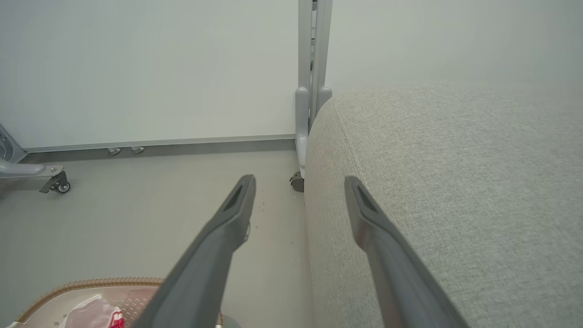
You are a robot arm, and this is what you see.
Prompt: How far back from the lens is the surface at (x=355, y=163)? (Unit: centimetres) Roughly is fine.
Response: 25

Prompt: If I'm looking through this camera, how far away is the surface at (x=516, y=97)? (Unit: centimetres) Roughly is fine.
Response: 29

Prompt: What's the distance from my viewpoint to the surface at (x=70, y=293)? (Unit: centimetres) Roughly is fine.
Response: 31

